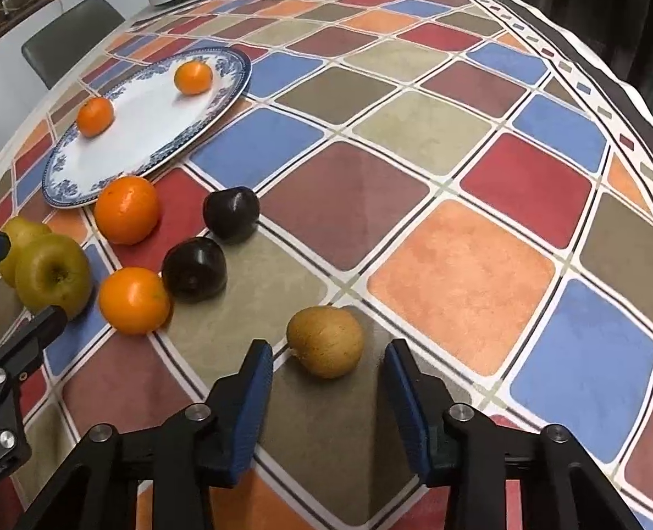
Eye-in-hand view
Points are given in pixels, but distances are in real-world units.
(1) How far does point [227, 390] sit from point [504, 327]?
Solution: 108 millimeters
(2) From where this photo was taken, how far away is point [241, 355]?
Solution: 135 millimeters
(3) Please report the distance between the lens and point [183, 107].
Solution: 242 millimeters
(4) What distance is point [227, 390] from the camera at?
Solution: 88 millimeters
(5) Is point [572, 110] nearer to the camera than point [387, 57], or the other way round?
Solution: point [572, 110]
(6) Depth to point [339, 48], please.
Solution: 263 millimeters
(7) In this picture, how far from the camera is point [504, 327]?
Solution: 125 millimeters
